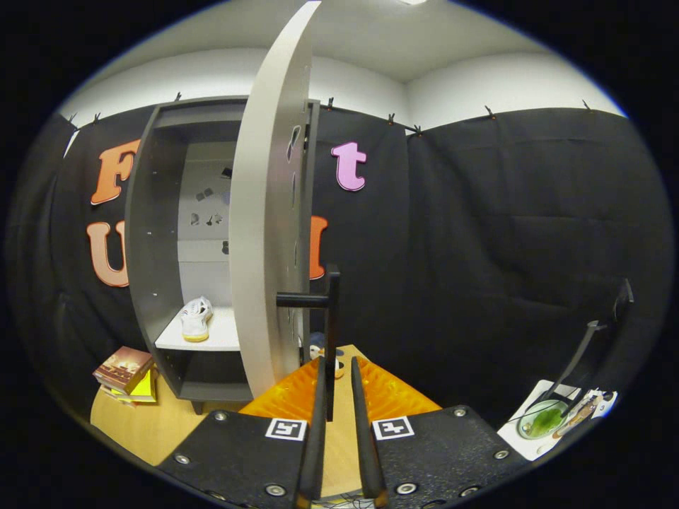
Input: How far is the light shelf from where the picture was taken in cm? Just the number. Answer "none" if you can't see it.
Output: 43
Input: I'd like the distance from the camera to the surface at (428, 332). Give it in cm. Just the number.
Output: 98
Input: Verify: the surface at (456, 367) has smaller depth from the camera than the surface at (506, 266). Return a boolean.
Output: False
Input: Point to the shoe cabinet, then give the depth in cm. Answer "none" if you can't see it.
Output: (163, 234), 45 cm
